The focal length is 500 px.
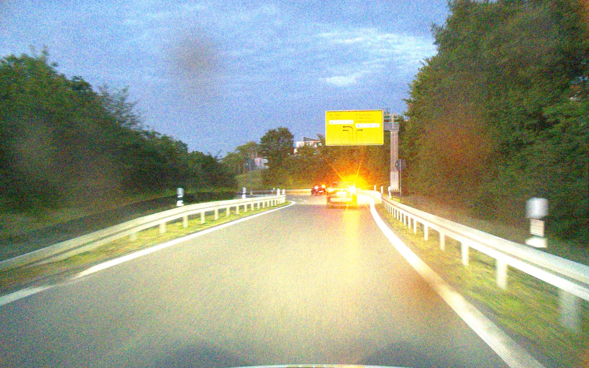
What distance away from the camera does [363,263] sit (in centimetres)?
920

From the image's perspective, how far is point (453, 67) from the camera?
25336 millimetres

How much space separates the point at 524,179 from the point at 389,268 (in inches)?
459

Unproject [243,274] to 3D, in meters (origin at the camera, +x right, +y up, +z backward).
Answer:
(-0.91, -1.45, -8.03)

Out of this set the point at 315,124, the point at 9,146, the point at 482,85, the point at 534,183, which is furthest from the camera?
the point at 315,124

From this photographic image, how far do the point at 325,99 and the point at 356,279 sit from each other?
45.7 meters

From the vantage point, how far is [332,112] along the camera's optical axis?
52.6 metres

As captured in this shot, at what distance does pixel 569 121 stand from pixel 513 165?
4.47 metres

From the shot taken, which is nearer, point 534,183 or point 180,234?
point 180,234

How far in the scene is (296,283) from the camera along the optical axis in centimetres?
732

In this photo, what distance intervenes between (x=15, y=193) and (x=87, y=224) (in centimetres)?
241

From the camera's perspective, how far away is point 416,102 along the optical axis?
3792cm

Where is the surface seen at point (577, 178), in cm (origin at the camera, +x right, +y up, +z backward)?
(892, 6, -1589)

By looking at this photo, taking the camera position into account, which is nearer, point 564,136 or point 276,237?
point 276,237

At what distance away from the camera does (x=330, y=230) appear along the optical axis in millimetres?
15697

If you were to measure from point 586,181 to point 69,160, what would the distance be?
66.2ft

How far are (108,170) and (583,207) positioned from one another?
1816 centimetres

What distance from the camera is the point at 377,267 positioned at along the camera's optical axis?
8.67 meters

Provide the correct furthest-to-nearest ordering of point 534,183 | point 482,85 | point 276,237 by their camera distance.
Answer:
1. point 482,85
2. point 534,183
3. point 276,237

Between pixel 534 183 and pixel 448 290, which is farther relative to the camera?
pixel 534 183

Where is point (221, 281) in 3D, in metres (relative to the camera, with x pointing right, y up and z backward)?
(-1.16, -1.43, -7.38)

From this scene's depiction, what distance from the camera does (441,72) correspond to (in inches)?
1116

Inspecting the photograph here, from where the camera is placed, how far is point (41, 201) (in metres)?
15.4
